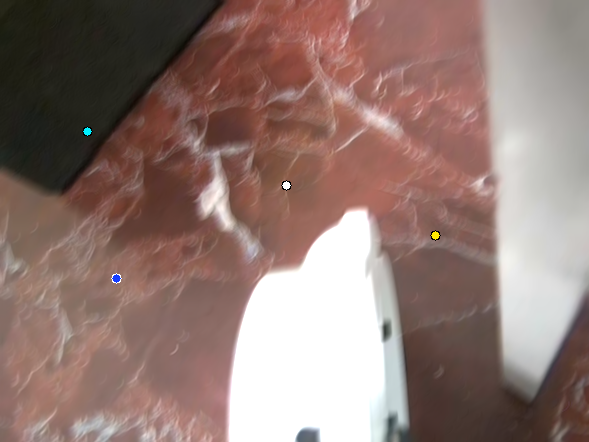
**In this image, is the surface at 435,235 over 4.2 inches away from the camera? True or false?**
True.

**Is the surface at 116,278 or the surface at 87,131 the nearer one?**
The surface at 116,278.

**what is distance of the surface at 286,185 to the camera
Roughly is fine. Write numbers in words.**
Ten inches.

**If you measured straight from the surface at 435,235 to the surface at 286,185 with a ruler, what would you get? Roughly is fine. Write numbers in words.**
Four inches.

